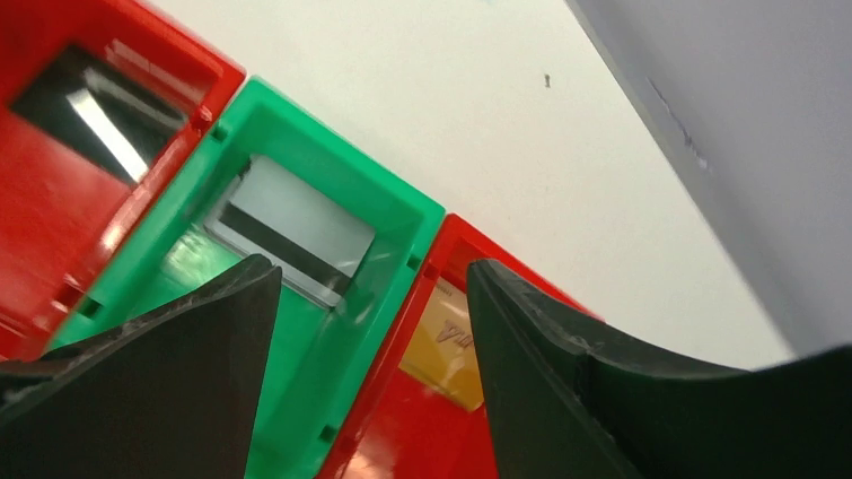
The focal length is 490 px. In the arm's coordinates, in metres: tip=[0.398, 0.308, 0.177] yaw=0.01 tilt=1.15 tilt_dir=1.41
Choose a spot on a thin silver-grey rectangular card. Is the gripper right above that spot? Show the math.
Thin silver-grey rectangular card: at (295, 231)
Where the gripper would land: (284, 295)
Offset right in the picture ≈ 0.001 m
Offset up in the picture ≈ 0.037 m
Picture right, in the arm's axes = (cos(yaw), sin(yaw)) = (cos(0.01), sin(0.01)) = (1.000, 0.010)
Picture up, in the arm's axes = (-sin(yaw), cos(yaw)) = (-0.010, 1.000)
Move = offset right × picture right + offset up × picture up = 0.001 × (1.000, 0.010) + 0.037 × (-0.010, 1.000) = (0.001, 0.037) m
Goal = tip + move = (0.398, 0.308) + (0.001, 0.037) = (0.399, 0.345) m
Distance to move = √(0.001² + 0.037²) = 0.037 m
Lined up (within 0.02 m)? 0.037 ≥ 0.02, so no
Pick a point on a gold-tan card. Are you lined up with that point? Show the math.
Gold-tan card: at (453, 349)
Where the gripper would land: (284, 295)
Offset right in the picture ≈ 0.106 m
Offset up in the picture ≈ -0.032 m
Picture right, in the arm's axes = (cos(yaw), sin(yaw)) = (cos(0.01), sin(0.01)) = (1.000, 0.010)
Picture up, in the arm's axes = (-sin(yaw), cos(yaw)) = (-0.010, 1.000)
Move = offset right × picture right + offset up × picture up = 0.106 × (1.000, 0.010) + (-0.032) × (-0.010, 1.000) = (0.106, -0.031) m
Goal = tip + move = (0.398, 0.308) + (0.106, -0.031) = (0.504, 0.277) m
Distance to move = √(0.106² + (-0.031)²) = 0.110 m
Lined up (within 0.02 m)? 0.110 ≥ 0.02, so no
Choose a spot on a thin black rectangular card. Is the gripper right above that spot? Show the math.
Thin black rectangular card: at (97, 118)
Where the gripper would land: (284, 295)
Offset right in the picture ≈ -0.112 m
Offset up in the picture ≈ 0.096 m
Picture right, in the arm's axes = (cos(yaw), sin(yaw)) = (cos(0.01), sin(0.01)) = (1.000, 0.010)
Picture up, in the arm's axes = (-sin(yaw), cos(yaw)) = (-0.010, 1.000)
Move = offset right × picture right + offset up × picture up = -0.112 × (1.000, 0.010) + 0.096 × (-0.010, 1.000) = (-0.113, 0.095) m
Goal = tip + move = (0.398, 0.308) + (-0.113, 0.095) = (0.285, 0.403) m
Distance to move = √((-0.113)² + 0.095²) = 0.148 m
Lined up (within 0.02 m)? 0.148 ≥ 0.02, so no
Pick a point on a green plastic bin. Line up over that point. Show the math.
Green plastic bin: at (351, 149)
Where the gripper would land: (284, 295)
Offset right in the picture ≈ 0.017 m
Offset up in the picture ≈ 0.069 m
Picture right, in the arm's axes = (cos(yaw), sin(yaw)) = (cos(0.01), sin(0.01)) = (1.000, 0.010)
Picture up, in the arm's axes = (-sin(yaw), cos(yaw)) = (-0.010, 1.000)
Move = offset right × picture right + offset up × picture up = 0.017 × (1.000, 0.010) + 0.069 × (-0.010, 1.000) = (0.016, 0.069) m
Goal = tip + move = (0.398, 0.308) + (0.016, 0.069) = (0.414, 0.377) m
Distance to move = √(0.016² + 0.069²) = 0.071 m
Lined up before the move (within 0.02 m)? 0.071 ≥ 0.02, so no
